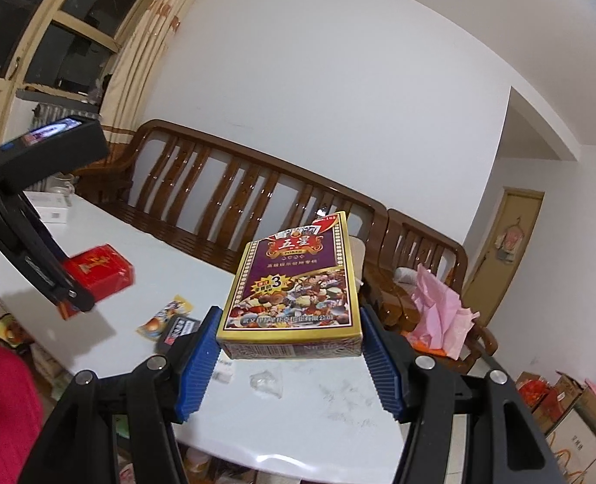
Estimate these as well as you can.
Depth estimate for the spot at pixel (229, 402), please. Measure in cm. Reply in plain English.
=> The spot at pixel (229, 402) has a depth from the camera of 29.8 cm.
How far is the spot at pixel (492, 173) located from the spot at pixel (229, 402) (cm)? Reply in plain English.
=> The spot at pixel (229, 402) lies at a distance from the spot at pixel (492, 173) of about 400.6 cm.
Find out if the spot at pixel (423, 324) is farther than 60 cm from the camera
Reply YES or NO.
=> YES
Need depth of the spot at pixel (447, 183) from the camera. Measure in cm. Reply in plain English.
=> The distance from the camera to the spot at pixel (447, 183) is 153.3 cm.
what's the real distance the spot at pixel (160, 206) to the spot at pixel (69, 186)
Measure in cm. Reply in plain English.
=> The distance of the spot at pixel (160, 206) from the spot at pixel (69, 186) is about 93.7 cm.
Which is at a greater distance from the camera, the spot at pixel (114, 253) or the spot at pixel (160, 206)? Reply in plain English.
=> Between the spot at pixel (160, 206) and the spot at pixel (114, 253), the one that lies farther from the camera is the spot at pixel (160, 206).
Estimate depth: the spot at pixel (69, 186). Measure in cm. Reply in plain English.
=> The distance from the camera to the spot at pixel (69, 186) is 53.9 cm.
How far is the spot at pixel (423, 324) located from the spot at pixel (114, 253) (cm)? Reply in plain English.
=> The actual distance between the spot at pixel (423, 324) and the spot at pixel (114, 253) is close to 117.5 cm.
